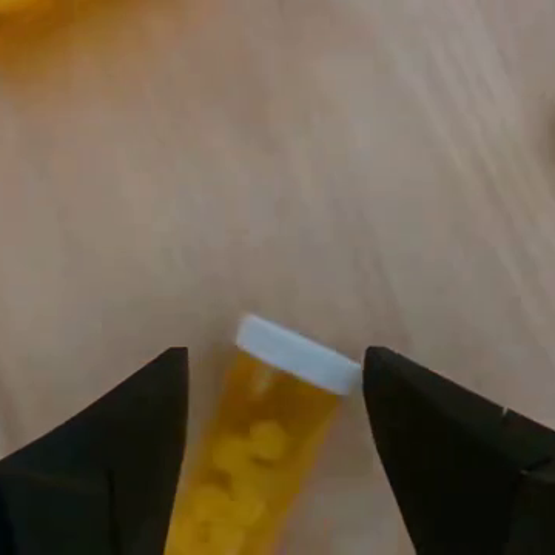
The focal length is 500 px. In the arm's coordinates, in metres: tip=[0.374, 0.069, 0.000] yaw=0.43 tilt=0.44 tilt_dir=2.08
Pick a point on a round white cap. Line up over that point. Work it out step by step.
Round white cap: at (281, 347)
Spot straight below the gripper: (276, 364)
Offset right in the image ≈ 0.001 m
Offset up in the image ≈ 0.004 m
Image right, in the arm's axes = (cos(yaw), sin(yaw)) = (cos(0.43), sin(0.43)) = (0.909, 0.417)
Image up, in the arm's axes = (-sin(yaw), cos(yaw)) = (-0.417, 0.909)
Move = offset right × image right + offset up × image up = 0.001 × (0.909, 0.417) + 0.004 × (-0.417, 0.909) = (-0.001, 0.004) m
New position = tip + move = (0.374, 0.069) + (-0.001, 0.004) = (0.373, 0.073) m
Length of the move = √((-0.001)² + 0.004²) = 0.004 m
Lined up before moving (within 0.02 m)? 0.004 < 0.02, so yes
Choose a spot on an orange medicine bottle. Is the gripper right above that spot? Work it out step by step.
Orange medicine bottle: at (222, 492)
Spot straight below the gripper: (276, 364)
Offset right in the image ≈ -0.011 m
Offset up in the image ≈ -0.028 m
Image right, in the arm's axes = (cos(yaw), sin(yaw)) = (cos(0.43), sin(0.43)) = (0.909, 0.417)
Image up, in the arm's axes = (-sin(yaw), cos(yaw)) = (-0.417, 0.909)
Move = offset right × image right + offset up × image up = -0.011 × (0.909, 0.417) + (-0.028) × (-0.417, 0.909) = (0.002, -0.030) m
New position = tip + move = (0.374, 0.069) + (0.002, -0.030) = (0.376, 0.039) m
Length of the move = √(0.002² + (-0.030)²) = 0.030 m
Lined up (within 0.02 m)? 0.030 ≥ 0.02, so no
